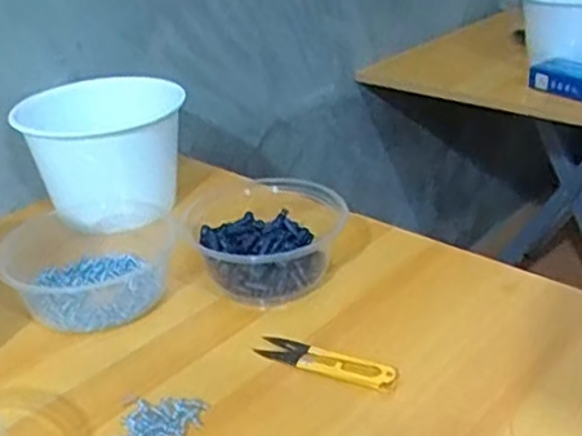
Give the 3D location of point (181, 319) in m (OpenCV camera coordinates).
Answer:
(-0.083, 0.076, 0.543)

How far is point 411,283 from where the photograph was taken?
0.555 meters

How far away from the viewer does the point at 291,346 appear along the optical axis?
51.0cm

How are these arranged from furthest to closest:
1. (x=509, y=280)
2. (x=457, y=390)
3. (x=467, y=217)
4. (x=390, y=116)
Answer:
1. (x=467, y=217)
2. (x=390, y=116)
3. (x=509, y=280)
4. (x=457, y=390)

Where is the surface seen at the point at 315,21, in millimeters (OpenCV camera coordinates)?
(31, -250, 917)

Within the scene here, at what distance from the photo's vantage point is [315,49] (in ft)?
3.034

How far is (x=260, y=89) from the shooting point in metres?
0.885

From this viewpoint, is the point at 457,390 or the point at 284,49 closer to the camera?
the point at 457,390

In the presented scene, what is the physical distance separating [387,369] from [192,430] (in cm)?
13.1

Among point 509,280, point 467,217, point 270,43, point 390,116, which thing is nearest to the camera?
point 509,280

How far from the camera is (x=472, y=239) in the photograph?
1.329m

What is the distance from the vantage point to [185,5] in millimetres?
779

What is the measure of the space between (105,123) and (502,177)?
0.888 meters

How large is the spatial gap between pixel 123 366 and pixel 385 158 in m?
0.694

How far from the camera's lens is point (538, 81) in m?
0.832

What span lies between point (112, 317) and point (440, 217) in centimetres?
82.1

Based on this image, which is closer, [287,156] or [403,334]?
[403,334]

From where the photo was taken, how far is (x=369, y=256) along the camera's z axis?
58.7 cm

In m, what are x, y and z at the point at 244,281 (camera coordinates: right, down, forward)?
(-0.035, 0.048, 0.541)

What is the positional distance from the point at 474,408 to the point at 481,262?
0.158m

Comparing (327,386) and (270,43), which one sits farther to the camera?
(270,43)

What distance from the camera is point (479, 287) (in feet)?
1.801

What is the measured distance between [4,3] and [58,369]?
343 mm
